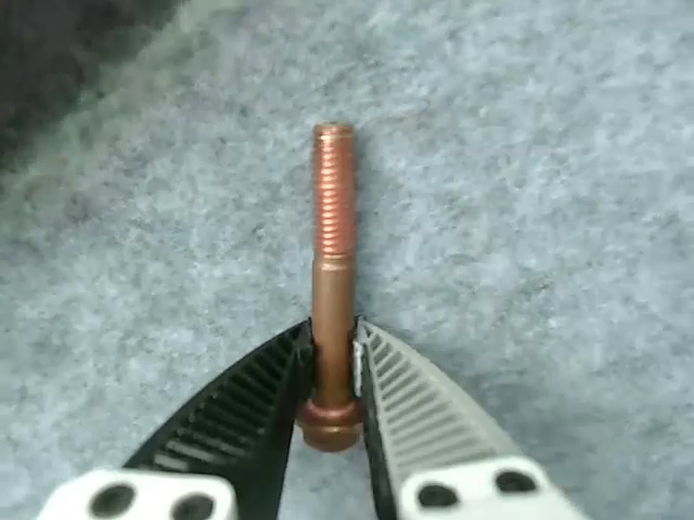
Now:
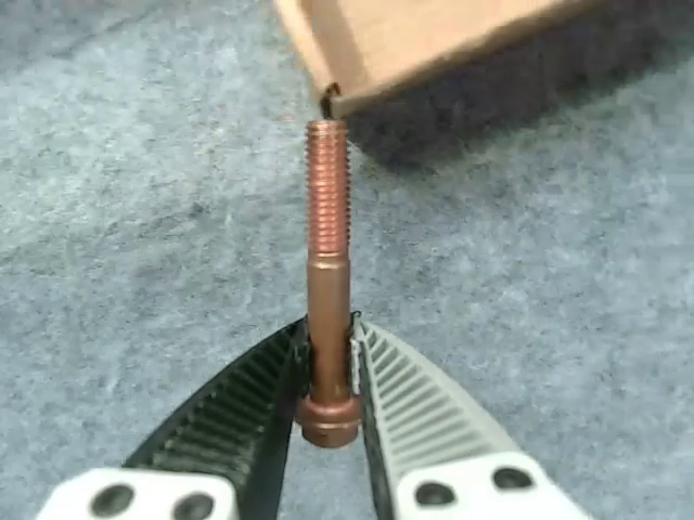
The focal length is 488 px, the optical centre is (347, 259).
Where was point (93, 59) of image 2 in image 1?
out of view
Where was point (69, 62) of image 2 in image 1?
out of view
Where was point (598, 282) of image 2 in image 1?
[280, 289]
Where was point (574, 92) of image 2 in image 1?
[115, 34]
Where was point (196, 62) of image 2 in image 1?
out of view
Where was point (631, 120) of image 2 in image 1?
[221, 48]
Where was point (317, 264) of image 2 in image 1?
moved
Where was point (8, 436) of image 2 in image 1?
out of view
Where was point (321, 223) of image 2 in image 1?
moved
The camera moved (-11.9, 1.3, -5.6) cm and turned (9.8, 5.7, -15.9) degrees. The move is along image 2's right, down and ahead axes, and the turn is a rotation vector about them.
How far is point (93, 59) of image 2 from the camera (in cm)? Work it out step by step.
In image 1: out of view, so can't triangulate
Depth ≈ 15.5 cm
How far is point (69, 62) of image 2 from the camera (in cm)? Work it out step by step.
In image 1: out of view, so can't triangulate
Depth ≈ 15.6 cm
